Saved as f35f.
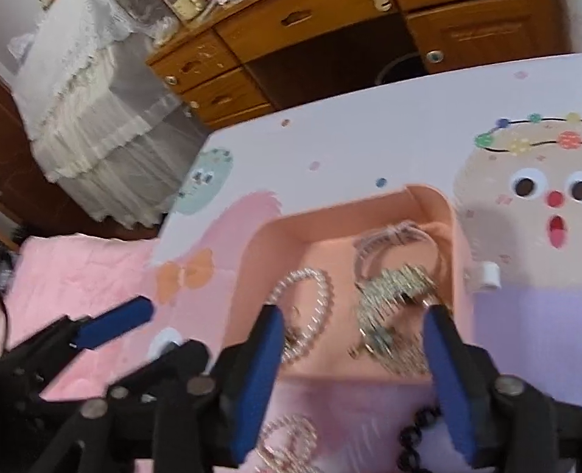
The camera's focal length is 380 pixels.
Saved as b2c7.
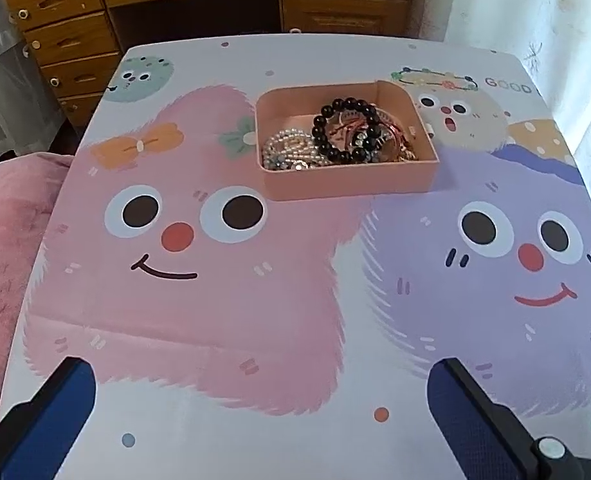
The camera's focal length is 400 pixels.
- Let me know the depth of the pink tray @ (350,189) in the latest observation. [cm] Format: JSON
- {"result_cm": 39.5}
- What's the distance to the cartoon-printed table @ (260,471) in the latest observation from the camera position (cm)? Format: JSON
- {"result_cm": 27.5}
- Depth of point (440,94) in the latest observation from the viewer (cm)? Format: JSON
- {"result_cm": 49.2}
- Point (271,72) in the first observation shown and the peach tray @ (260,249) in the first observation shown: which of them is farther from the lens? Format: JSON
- {"result": "point (271,72) in the first observation shown"}
